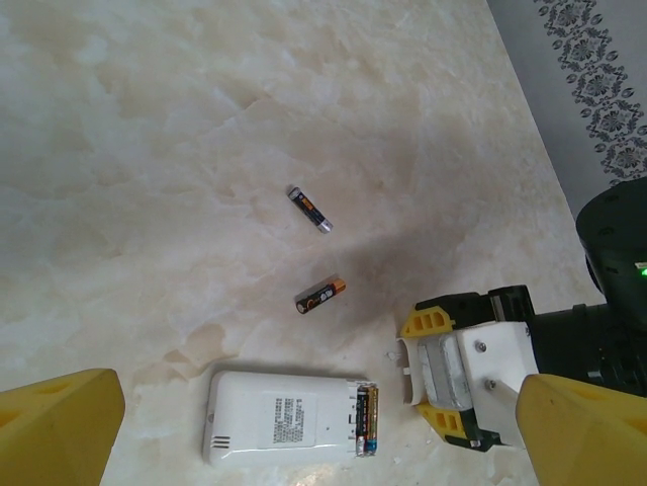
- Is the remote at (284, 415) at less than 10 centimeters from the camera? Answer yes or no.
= no
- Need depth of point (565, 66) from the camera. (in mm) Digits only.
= 629
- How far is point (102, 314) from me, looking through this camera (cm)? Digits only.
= 22.0
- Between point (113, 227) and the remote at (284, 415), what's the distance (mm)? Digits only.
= 154
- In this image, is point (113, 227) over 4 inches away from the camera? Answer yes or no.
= yes
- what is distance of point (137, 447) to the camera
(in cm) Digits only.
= 21.3
